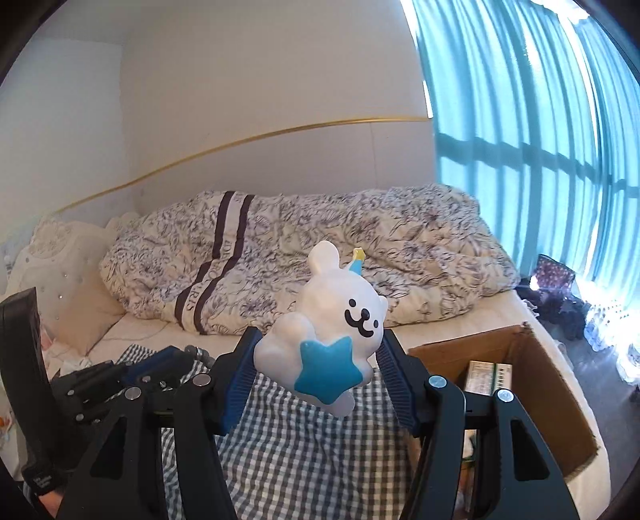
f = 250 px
What is the depth value of the point at (147, 109)? (Unit: mm) Just the number.
1150

Is a white bunny toy visible? Return a boolean.
True

Say how far the point at (455, 251) is from the point at (407, 147). (Unit: mm) Just the number.
747

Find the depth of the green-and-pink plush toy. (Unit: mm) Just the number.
Not found.

